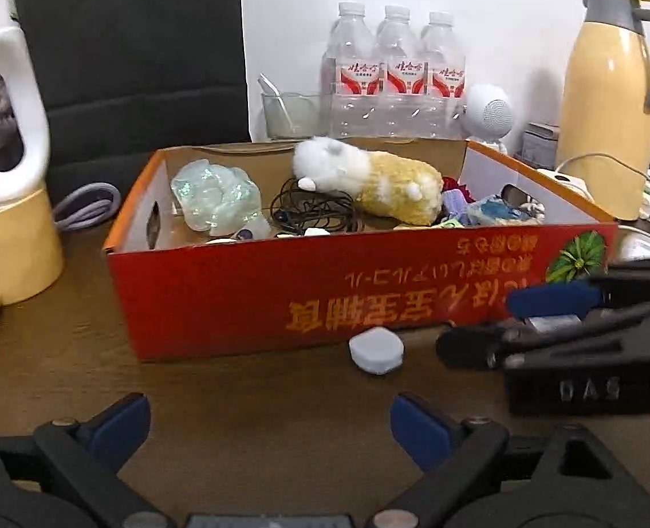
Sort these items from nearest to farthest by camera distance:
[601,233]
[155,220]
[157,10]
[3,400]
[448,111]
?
[3,400]
[601,233]
[155,220]
[157,10]
[448,111]

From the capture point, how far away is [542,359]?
0.411ft

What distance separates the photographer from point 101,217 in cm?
39.3

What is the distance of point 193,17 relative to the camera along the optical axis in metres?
0.358

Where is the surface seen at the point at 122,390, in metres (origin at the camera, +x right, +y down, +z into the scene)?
(-0.105, 0.066, 0.199)

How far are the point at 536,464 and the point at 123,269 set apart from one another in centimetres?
18.3

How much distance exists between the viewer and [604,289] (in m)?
0.190

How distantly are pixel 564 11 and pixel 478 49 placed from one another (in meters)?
0.205

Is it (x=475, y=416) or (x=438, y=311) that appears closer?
(x=475, y=416)

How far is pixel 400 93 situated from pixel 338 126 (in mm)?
90

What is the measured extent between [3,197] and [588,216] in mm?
432

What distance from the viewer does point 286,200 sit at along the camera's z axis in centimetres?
39.7

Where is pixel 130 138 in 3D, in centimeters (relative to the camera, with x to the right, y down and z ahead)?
(-19.7, -13.3, 39.7)

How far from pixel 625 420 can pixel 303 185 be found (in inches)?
11.74

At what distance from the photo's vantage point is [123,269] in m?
0.186

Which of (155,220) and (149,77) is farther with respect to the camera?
(149,77)

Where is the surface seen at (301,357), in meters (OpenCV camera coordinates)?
(-0.013, 0.051, 0.231)

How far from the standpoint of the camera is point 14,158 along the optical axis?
0.379 m

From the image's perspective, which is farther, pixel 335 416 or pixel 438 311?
pixel 438 311

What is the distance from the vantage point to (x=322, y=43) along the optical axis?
0.504 metres

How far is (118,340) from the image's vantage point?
23.6 centimetres

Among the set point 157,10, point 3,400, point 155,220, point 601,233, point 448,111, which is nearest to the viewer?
point 3,400

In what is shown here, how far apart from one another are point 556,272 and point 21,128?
395 mm
